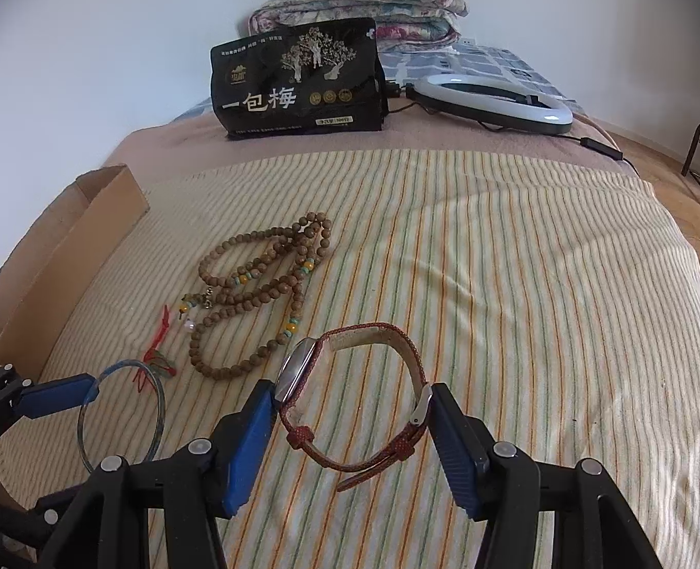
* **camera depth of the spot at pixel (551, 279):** 7 inches
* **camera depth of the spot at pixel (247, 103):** 14 inches
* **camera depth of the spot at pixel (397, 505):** 5 inches
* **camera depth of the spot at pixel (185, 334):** 8 inches
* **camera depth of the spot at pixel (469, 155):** 11 inches
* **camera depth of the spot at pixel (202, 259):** 9 inches
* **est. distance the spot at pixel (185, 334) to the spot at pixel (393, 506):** 6 inches
